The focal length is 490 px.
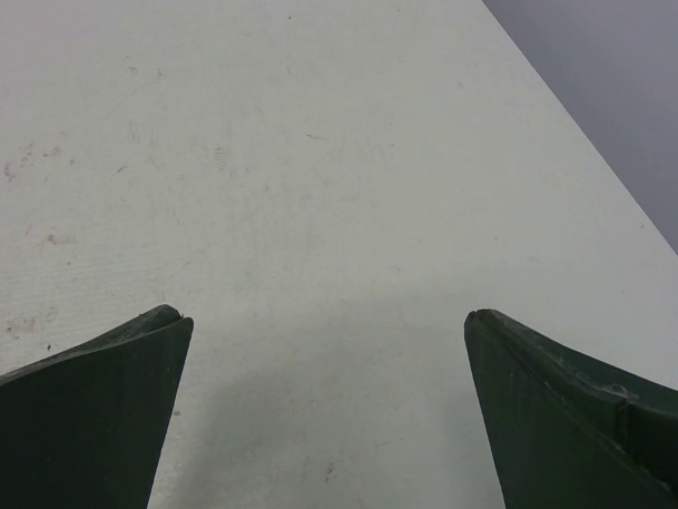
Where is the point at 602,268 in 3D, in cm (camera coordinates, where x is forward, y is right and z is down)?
(25.4, 13.9, 0.8)

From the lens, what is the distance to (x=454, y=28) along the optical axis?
36.2 cm

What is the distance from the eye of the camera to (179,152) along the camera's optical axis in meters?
0.261

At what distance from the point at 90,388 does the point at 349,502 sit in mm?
119

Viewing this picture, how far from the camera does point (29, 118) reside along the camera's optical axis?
10.23 inches

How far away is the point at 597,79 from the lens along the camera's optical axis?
0.349 meters

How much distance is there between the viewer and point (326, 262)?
9.23 inches

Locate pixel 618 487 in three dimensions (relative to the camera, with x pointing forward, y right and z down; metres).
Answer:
(0.071, 0.042, 0.035)

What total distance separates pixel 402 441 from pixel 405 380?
2.6 cm

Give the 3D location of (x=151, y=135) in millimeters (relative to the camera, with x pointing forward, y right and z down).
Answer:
(265, -103, -66)

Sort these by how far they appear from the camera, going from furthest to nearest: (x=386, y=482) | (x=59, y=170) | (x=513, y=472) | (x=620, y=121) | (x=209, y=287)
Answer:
(x=620, y=121), (x=59, y=170), (x=209, y=287), (x=386, y=482), (x=513, y=472)

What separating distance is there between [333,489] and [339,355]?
0.053m

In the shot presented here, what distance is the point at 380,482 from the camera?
18.2 cm

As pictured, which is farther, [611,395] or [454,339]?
[454,339]

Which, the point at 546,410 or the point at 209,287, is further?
the point at 209,287

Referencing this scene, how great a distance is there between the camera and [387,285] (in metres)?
0.231

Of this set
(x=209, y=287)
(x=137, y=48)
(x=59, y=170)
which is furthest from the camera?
(x=137, y=48)

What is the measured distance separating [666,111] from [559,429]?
29.8cm

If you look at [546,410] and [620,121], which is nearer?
[546,410]

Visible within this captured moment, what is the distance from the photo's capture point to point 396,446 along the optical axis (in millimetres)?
190

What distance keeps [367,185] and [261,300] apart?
9.0 centimetres

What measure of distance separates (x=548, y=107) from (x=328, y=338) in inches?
8.94

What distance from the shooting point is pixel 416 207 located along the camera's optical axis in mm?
261
